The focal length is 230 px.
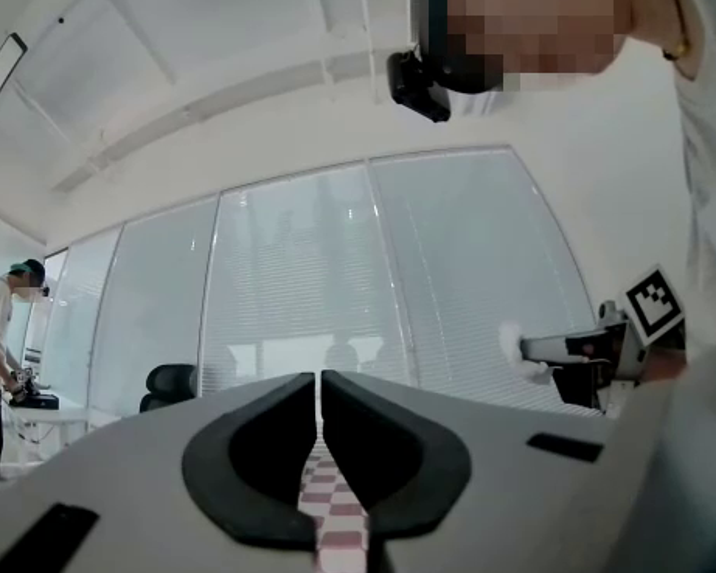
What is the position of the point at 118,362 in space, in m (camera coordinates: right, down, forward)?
(-1.587, 0.572, 1.077)

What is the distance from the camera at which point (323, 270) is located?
1.248 meters

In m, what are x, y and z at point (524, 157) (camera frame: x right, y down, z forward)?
(1.264, -0.910, 1.440)

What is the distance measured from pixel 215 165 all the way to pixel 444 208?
1.788m

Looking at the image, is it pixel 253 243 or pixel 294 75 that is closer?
pixel 253 243

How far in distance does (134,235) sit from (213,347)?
1331 mm

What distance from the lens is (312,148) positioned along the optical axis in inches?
60.20

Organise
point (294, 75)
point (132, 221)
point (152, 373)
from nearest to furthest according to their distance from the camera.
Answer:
point (152, 373)
point (132, 221)
point (294, 75)

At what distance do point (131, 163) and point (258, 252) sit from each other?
2371 mm

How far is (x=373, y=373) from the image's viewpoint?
1.081m

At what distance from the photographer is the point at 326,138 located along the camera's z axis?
5.089ft

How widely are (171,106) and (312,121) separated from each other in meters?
1.485

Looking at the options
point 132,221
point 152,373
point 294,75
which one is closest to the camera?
point 152,373

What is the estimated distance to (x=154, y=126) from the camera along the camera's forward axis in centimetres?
158.9

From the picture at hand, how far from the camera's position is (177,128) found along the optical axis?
1745 mm

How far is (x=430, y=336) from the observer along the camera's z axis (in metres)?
1.126

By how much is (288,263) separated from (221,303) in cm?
46.0

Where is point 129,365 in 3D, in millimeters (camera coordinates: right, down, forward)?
(-1457, 568, 1075)

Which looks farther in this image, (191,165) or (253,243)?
(191,165)

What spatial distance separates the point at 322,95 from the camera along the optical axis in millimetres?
1748

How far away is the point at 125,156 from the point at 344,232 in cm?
307.3

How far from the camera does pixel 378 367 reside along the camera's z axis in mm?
1092
